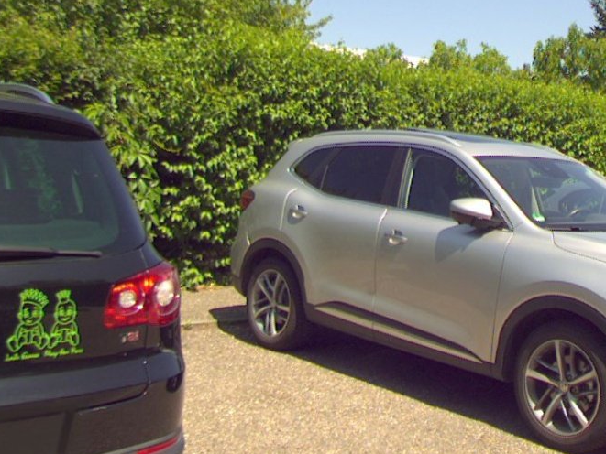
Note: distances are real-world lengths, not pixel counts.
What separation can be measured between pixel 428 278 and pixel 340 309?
0.89 m

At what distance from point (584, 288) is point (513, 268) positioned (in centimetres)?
50

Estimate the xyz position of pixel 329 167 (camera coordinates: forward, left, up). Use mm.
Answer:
(6688, -209, 427)

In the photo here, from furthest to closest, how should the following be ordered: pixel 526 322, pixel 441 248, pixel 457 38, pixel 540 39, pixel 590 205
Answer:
pixel 457 38 > pixel 540 39 > pixel 590 205 > pixel 441 248 > pixel 526 322

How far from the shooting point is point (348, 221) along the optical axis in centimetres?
622

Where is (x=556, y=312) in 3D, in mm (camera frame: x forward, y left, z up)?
(5155, -1475, -479)

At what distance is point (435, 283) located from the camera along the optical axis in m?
5.55

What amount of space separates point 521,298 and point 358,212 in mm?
1558

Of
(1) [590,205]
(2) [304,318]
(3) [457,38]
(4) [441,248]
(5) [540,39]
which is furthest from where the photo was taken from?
(3) [457,38]

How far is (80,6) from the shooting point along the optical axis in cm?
957

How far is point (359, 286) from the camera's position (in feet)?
20.2

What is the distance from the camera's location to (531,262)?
496cm

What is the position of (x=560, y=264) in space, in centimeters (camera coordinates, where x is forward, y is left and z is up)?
(484, -140, -19)

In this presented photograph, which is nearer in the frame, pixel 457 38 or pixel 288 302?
pixel 288 302

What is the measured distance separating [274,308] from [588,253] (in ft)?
9.36

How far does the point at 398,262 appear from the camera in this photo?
5.84 metres

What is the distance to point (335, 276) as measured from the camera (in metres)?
6.32

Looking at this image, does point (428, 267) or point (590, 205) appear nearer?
point (428, 267)

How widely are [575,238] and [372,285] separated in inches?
62.7

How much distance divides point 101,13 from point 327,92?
2.65 m

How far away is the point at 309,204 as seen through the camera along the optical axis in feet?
21.7

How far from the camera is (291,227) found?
22.0ft

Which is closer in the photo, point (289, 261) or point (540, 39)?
point (289, 261)
